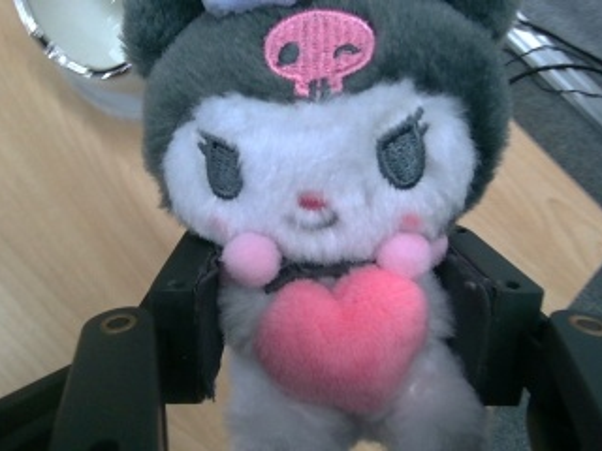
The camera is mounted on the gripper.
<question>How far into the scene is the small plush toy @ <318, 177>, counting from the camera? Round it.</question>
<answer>Around 7 cm</answer>
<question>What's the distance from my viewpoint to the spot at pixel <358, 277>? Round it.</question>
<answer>Around 8 cm</answer>
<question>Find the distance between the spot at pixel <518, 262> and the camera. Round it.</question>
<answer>Around 34 cm</answer>
